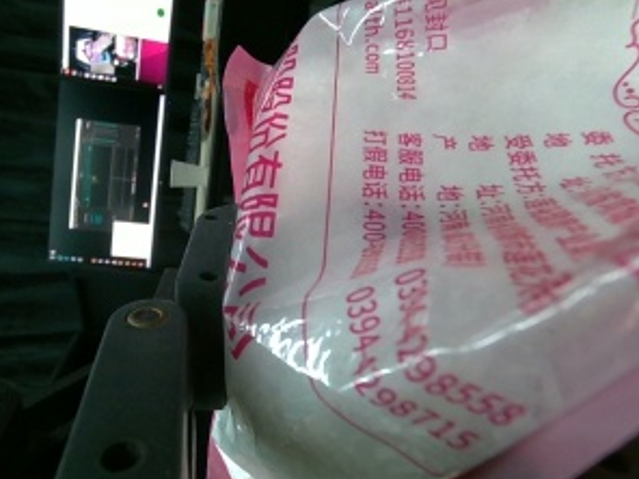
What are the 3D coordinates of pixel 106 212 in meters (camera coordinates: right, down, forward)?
(-0.772, -0.099, 1.631)

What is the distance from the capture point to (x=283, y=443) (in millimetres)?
72

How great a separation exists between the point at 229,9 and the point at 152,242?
2.773ft

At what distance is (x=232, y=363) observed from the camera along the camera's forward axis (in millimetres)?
76

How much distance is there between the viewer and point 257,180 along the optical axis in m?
0.092

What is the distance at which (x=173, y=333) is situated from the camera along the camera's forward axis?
2.85 inches

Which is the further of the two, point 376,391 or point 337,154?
point 337,154

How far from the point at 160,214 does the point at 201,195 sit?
464 millimetres

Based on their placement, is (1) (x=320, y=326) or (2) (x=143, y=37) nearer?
(1) (x=320, y=326)

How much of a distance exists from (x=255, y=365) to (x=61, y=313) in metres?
2.169

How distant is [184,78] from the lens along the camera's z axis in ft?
5.565

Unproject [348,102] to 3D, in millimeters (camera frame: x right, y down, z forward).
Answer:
(6, -29, 100)

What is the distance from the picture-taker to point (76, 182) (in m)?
1.603

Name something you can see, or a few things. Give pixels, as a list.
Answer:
- bag (504, 255)

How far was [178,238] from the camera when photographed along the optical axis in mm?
1796

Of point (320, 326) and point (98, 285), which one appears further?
point (98, 285)

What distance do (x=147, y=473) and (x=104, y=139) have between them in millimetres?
1778

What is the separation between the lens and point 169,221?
1.720 m
